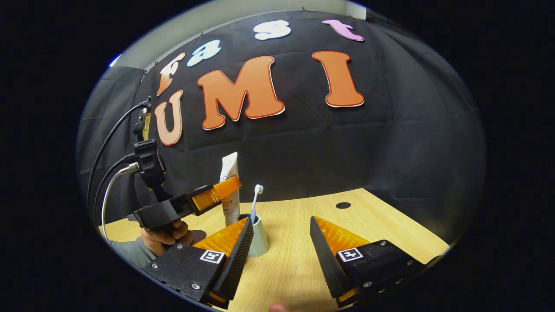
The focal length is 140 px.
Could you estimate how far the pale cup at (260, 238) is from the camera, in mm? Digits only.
239

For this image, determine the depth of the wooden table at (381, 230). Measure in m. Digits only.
0.222

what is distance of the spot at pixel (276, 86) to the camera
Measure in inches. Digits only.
17.5

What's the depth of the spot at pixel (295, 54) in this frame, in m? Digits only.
0.392

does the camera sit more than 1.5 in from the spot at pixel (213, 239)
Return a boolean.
true

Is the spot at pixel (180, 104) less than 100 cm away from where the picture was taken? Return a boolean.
true

